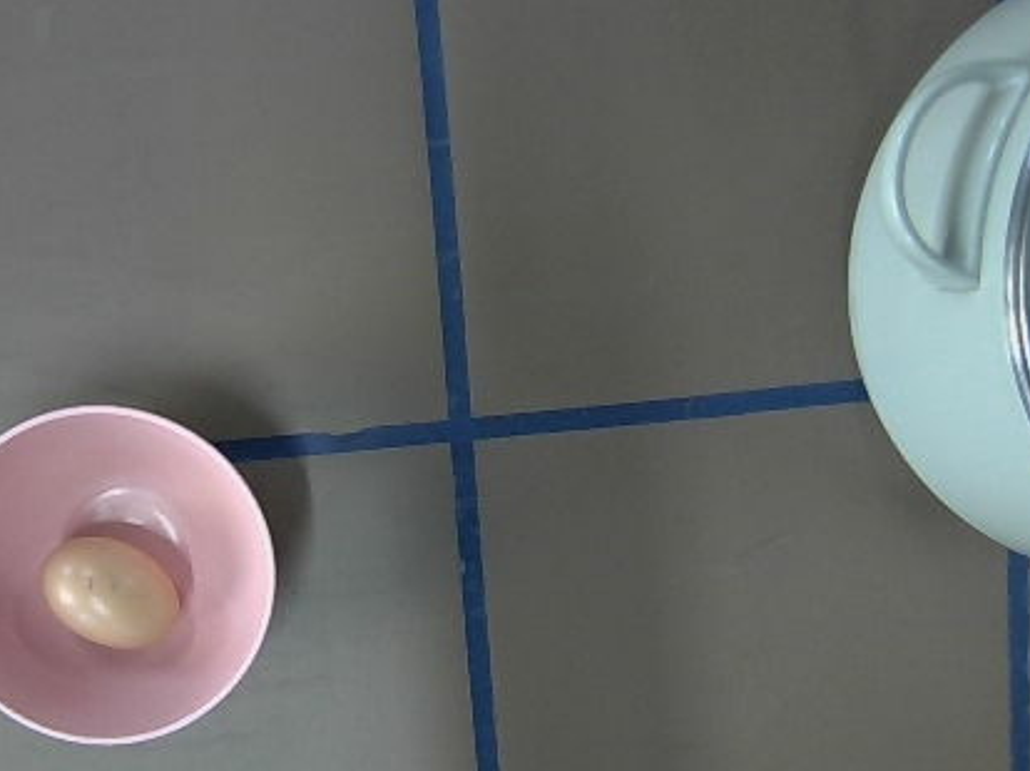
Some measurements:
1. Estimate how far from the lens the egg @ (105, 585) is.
18.6in
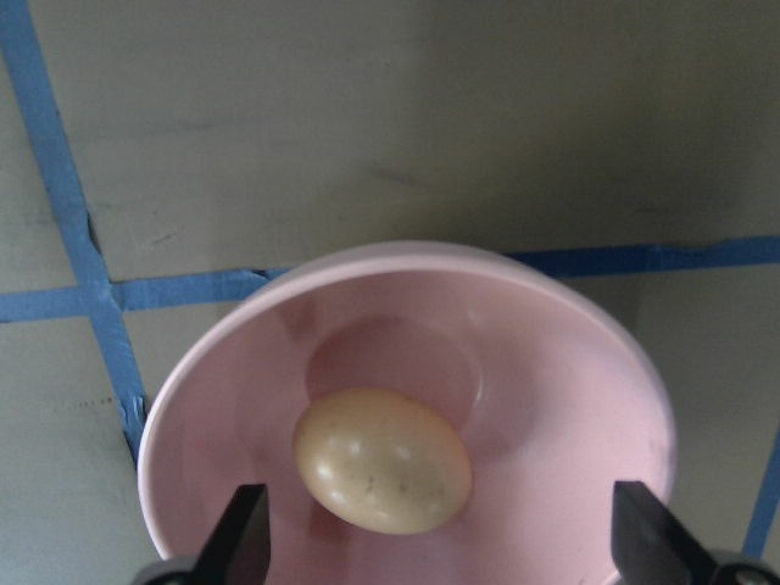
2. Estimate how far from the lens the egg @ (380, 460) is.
6.5in
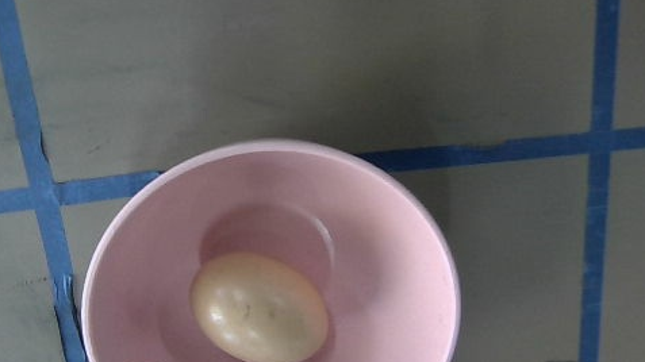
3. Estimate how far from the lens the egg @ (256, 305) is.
9.7in
